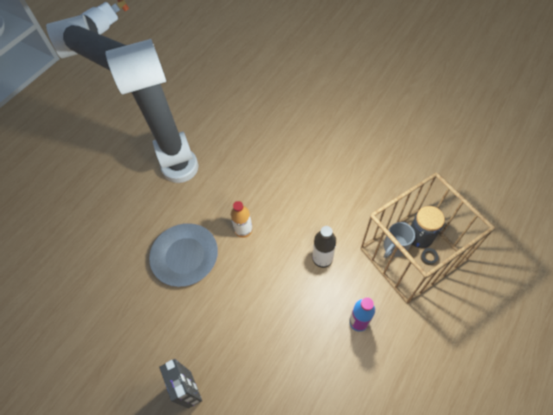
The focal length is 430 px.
Question: Straight-line distance, the box at (180,384) to the plate at (183,254)? Measure in meters. Leave out the unit.
Answer: 0.44

Question: What's the range from the camera to pixel (129,72)? Measure in meters. Leave out the unit.
Answer: 0.93

Question: Tell me if the plate at (183,254) is beyond 0.6 m from the camera. (Y/N)
Answer: Y

